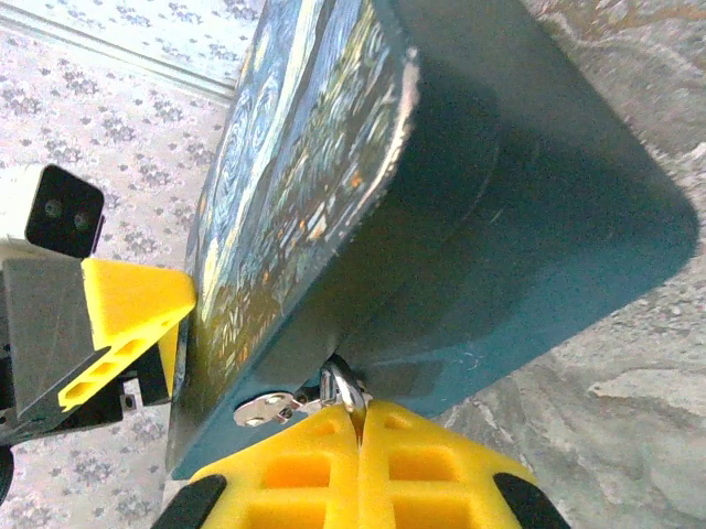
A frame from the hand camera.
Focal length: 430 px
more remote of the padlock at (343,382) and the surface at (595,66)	surface at (595,66)
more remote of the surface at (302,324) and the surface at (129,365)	surface at (129,365)
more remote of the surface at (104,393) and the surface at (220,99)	surface at (220,99)
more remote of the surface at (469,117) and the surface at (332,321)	surface at (332,321)
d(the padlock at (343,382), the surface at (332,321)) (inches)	0.7
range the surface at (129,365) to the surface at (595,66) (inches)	7.0
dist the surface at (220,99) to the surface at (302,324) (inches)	30.7
